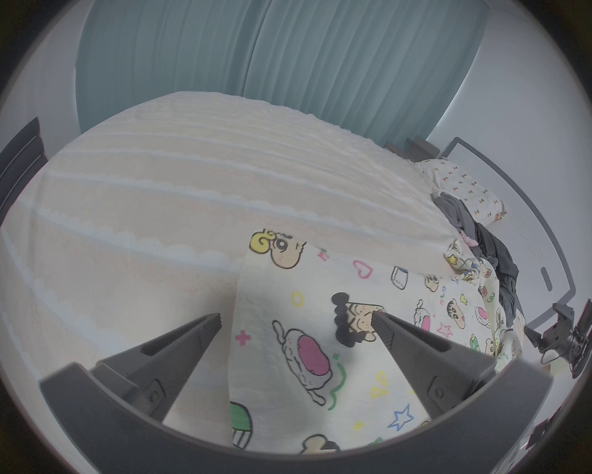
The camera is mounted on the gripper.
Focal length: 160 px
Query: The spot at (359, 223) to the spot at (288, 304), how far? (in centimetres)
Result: 15.9 cm
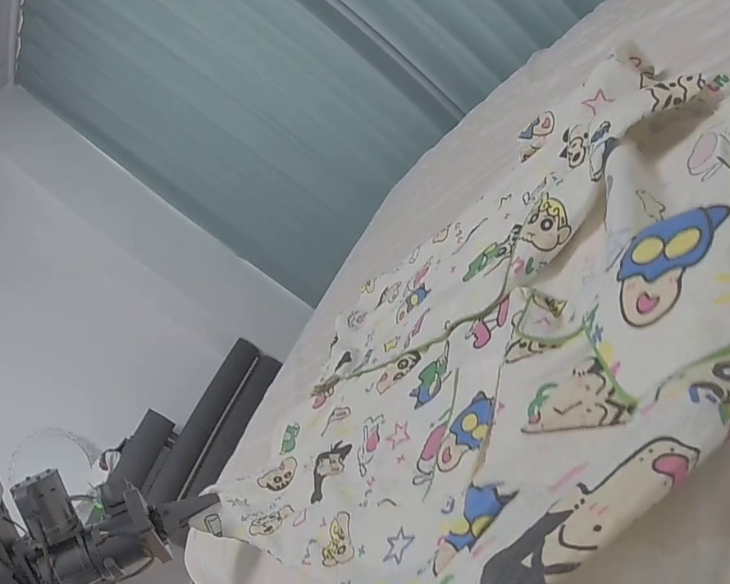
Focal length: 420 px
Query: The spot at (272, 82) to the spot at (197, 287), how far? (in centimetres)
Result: 127.6 cm
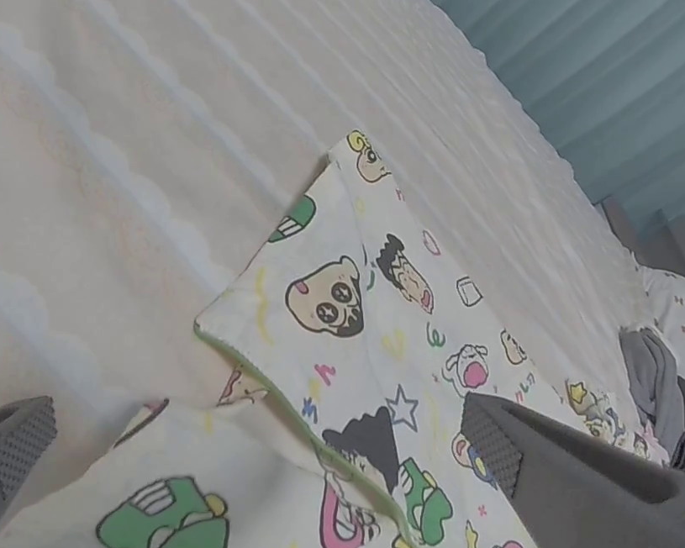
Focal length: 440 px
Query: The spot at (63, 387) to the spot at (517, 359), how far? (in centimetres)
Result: 34.6 cm
